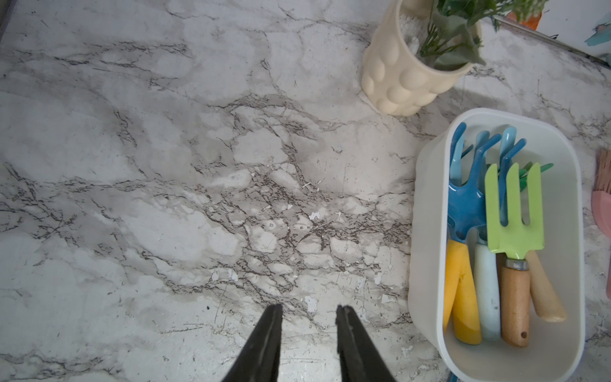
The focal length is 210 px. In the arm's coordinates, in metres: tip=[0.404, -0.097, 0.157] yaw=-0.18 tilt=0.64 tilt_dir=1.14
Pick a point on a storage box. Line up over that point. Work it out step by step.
Storage box: pixel (426, 231)
Spot straight below the gripper: (285, 264)
Offset right in the image: about 0.143 m
Offset up in the image: about 0.032 m
Image right, in the arm's axes = (cos(yaw), sin(yaw)) = (cos(-0.18), sin(-0.18)) = (0.984, -0.179)
Image up, in the arm's axes = (-sin(yaw), cos(yaw)) = (0.179, 0.984)
Move = offset right * image right + offset up * image up = 0.143 * (0.984, -0.179) + 0.032 * (0.179, 0.984) = (0.146, 0.006) m
New position = tip + move = (0.404, -0.097) + (0.146, 0.006) = (0.550, -0.091) m
Length of the move = sqrt(0.146^2 + 0.006^2) = 0.146 m
Lined up to begin with (within 0.02 m)? 0.146 >= 0.02, so no
